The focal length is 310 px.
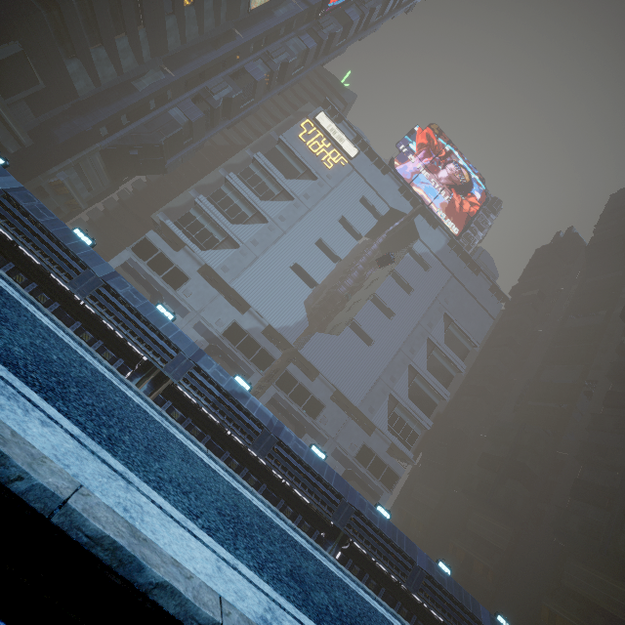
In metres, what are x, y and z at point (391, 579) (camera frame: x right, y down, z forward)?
(4.53, 15.40, 18.02)

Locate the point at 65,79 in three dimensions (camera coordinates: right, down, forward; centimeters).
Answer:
(-2436, -2301, 3088)

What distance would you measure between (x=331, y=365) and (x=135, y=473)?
43.8m

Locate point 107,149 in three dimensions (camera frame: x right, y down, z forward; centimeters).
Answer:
(-2426, -1928, 3706)

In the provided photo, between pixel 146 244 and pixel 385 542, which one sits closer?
pixel 385 542

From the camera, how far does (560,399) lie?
147 feet

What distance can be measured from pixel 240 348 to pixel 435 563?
101 feet

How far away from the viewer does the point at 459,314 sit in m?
55.8

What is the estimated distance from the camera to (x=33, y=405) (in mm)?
2557

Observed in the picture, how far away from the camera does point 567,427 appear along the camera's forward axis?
42.0 m

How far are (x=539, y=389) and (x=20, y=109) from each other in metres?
73.0

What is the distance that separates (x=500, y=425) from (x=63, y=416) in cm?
5471

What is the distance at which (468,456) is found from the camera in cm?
5050

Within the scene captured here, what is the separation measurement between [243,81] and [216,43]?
514 centimetres

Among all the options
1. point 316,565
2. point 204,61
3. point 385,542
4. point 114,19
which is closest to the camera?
point 316,565

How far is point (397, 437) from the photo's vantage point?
48125mm

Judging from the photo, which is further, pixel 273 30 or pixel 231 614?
pixel 273 30

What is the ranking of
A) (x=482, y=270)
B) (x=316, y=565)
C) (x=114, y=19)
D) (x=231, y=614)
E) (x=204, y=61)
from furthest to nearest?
(x=482, y=270), (x=204, y=61), (x=114, y=19), (x=316, y=565), (x=231, y=614)

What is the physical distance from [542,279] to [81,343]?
257ft

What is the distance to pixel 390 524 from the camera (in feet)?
61.1

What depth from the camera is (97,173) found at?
3888 centimetres

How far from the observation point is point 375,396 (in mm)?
47500

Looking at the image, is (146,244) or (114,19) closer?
(114,19)
